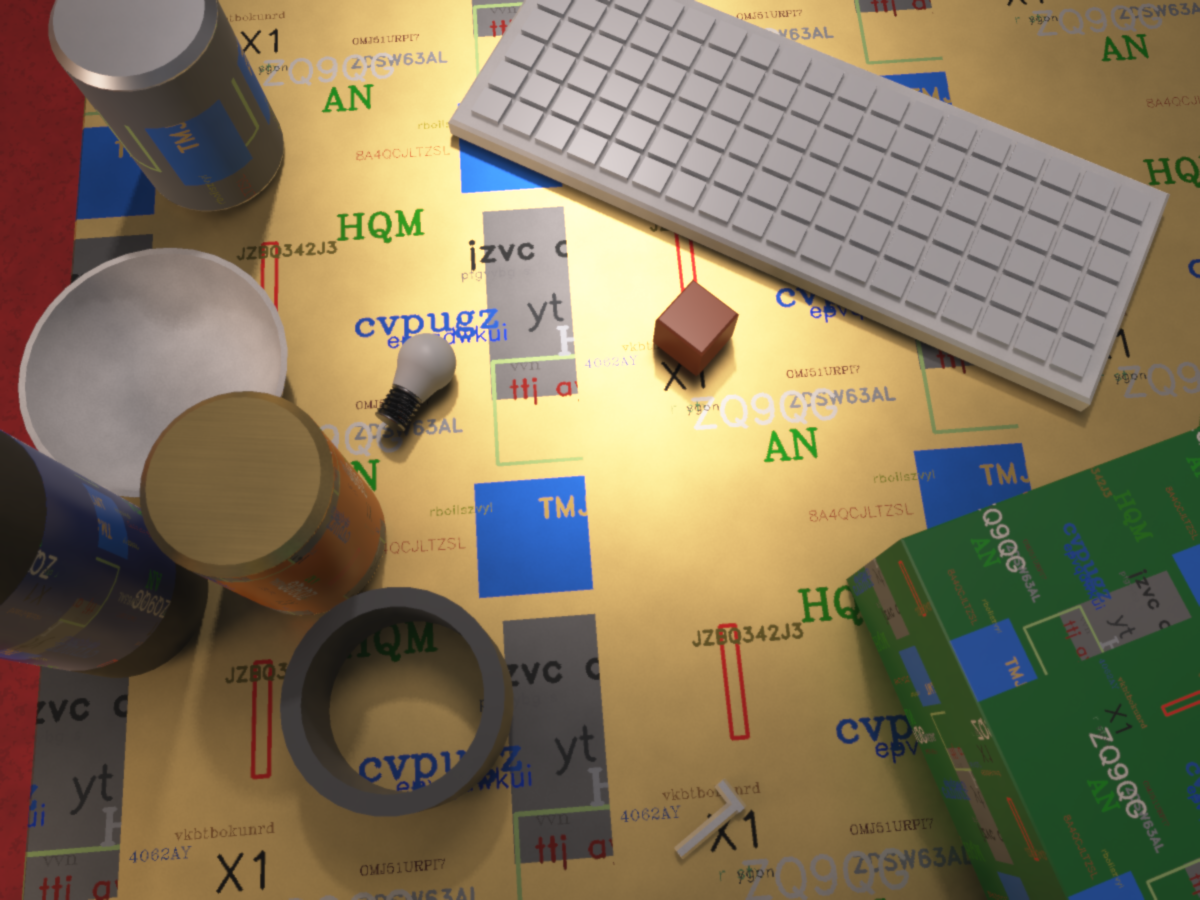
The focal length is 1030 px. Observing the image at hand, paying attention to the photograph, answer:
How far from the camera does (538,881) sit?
45.2cm

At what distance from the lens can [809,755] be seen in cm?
46.7

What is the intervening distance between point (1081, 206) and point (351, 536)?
0.399m

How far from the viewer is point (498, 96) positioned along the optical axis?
54.9cm

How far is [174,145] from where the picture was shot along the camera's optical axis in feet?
1.595

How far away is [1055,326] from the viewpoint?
51.1 centimetres

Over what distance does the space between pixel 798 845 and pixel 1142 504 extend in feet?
0.672

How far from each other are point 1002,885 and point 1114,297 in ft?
0.945

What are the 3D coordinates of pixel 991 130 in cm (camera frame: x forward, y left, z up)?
(54.7, -20.8, 16.9)

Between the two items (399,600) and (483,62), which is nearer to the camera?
(399,600)

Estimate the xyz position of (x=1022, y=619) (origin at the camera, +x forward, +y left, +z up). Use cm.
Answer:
(39.2, -16.1, -6.4)

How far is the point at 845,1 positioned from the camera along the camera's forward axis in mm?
587

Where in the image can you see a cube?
(694, 327)

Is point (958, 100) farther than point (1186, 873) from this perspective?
Yes

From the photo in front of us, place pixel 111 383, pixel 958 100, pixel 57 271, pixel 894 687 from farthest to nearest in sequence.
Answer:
1. pixel 57 271
2. pixel 958 100
3. pixel 111 383
4. pixel 894 687

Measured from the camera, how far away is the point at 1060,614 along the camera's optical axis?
0.393 m

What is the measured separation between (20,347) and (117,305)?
0.973m

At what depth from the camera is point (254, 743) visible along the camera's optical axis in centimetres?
46.9

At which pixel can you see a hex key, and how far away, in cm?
(714, 820), 45.4 cm
